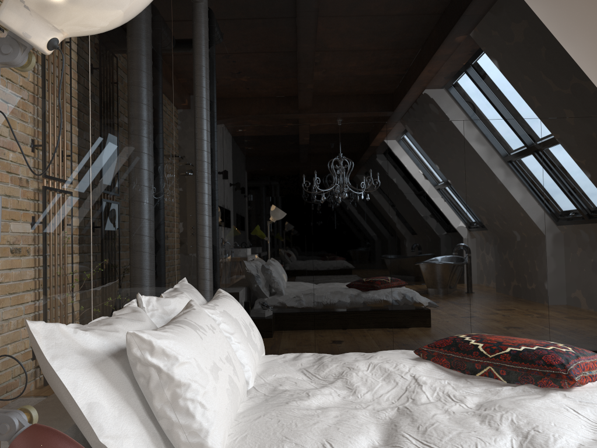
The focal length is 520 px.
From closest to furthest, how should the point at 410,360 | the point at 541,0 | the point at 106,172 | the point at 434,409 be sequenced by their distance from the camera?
the point at 434,409 < the point at 106,172 < the point at 410,360 < the point at 541,0

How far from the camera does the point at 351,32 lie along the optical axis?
4470mm

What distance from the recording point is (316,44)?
4.47 metres

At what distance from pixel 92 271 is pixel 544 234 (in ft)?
12.2

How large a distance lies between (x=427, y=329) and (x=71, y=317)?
125 inches

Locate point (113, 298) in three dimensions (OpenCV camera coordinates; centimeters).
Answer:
(-84, 34, 234)

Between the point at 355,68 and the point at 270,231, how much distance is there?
1590 millimetres

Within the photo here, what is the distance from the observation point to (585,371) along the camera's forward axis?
6.72ft

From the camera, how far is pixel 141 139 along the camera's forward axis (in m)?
2.81

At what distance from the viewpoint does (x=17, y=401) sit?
154cm

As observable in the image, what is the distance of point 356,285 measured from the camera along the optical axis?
439cm

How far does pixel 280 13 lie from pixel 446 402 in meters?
3.62

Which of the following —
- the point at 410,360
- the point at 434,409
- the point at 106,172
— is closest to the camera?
the point at 434,409

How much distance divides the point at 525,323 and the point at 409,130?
1.91 m

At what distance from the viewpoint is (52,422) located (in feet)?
4.81

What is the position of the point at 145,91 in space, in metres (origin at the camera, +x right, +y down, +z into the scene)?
(-0.86, -0.75, 2.91)

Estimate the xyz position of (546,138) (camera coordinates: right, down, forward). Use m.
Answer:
(2.12, -0.73, 4.43)

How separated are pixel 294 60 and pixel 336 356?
9.26 feet

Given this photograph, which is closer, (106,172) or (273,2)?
(106,172)

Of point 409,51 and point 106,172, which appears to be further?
point 409,51

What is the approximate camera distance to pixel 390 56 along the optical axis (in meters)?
4.46

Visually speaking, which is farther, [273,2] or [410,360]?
[273,2]

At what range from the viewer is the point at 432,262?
14.4 ft
